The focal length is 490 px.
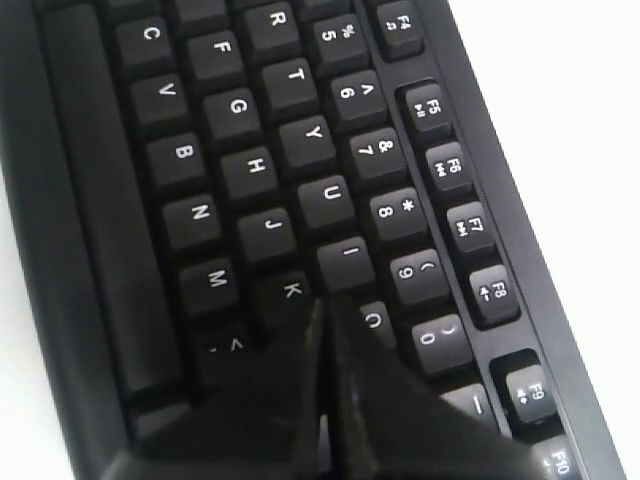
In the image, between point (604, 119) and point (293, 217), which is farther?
point (604, 119)

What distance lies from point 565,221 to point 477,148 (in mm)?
46

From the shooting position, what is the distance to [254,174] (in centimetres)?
14.6

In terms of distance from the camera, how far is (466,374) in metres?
0.140

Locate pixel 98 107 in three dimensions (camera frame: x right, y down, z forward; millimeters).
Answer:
(-65, -33, 147)

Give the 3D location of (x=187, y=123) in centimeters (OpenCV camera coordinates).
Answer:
(-3.9, -2.9, 14.8)

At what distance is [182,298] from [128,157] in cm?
4.4

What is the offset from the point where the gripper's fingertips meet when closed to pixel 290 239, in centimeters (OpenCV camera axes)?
(-1.0, -2.8, 2.2)

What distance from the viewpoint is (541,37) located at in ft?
0.605

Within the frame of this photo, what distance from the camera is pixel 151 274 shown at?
0.139m

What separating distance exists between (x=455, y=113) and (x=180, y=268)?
0.315 feet

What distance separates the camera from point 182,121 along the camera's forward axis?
5.82 inches

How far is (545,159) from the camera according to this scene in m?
0.176

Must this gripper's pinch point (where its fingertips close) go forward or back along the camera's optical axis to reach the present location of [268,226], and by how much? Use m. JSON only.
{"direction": "forward", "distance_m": 0.023}

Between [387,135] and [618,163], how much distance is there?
0.091 metres

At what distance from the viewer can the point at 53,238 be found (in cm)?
14.2

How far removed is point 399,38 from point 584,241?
0.094 meters

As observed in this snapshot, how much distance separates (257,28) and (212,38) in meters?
0.014

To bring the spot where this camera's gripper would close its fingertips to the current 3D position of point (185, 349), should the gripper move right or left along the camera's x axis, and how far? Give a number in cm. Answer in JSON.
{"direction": "left", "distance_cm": 3.8}

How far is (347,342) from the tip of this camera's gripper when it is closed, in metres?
0.031

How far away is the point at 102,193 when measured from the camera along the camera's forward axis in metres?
0.143

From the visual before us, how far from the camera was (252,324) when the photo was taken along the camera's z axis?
138mm

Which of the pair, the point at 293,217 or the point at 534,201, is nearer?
the point at 293,217

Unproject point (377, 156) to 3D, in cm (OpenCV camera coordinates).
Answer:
(1.8, -1.9, 14.8)

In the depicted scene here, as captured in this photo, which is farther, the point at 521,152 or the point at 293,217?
the point at 521,152
